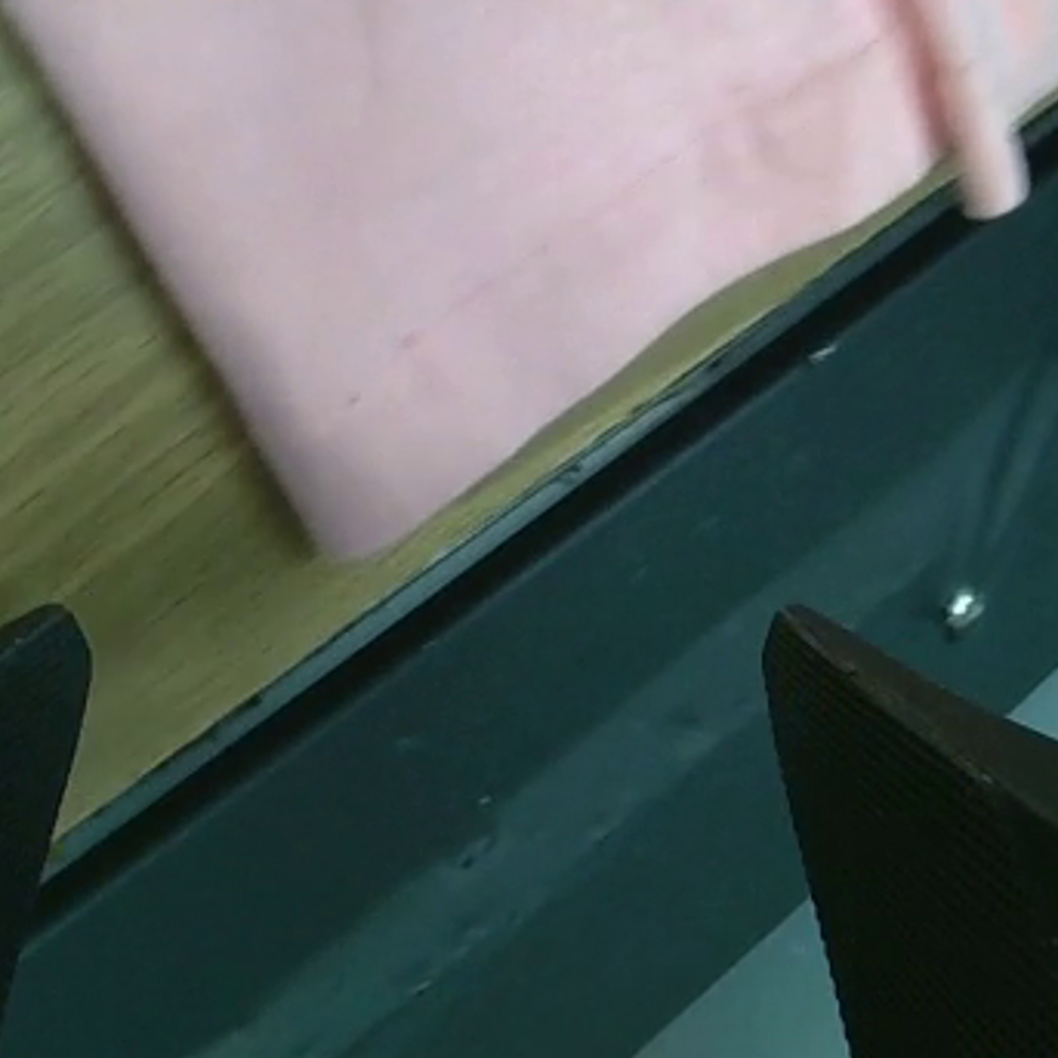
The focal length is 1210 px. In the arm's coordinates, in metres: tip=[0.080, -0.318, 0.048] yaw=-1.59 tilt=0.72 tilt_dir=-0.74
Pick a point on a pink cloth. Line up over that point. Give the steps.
Pink cloth: pixel (464, 47)
Spot straight below the gripper: (323, 558)
Gap right in the picture ≈ 0.027 m
Gap up in the picture ≈ 0.069 m
Picture right, in the arm's axes = (cos(yaw), sin(yaw)) = (cos(-1.59), sin(-1.59)) = (-0.019, -1.000)
Picture up, in the arm's axes = (-sin(yaw), cos(yaw)) = (1.000, -0.019)
Move = gap right × picture right + gap up × picture up = 0.027 × (-0.019, -1.000) + 0.069 × (1.000, -0.019) = (0.068, -0.028) m
New position = tip + move = (0.080, -0.318) + (0.068, -0.028) = (0.148, -0.346) m
Distance to move = √(0.068² + (-0.028)²) = 0.074 m
Already lined up (within 0.02 m)? 0.074 ≥ 0.02, so no
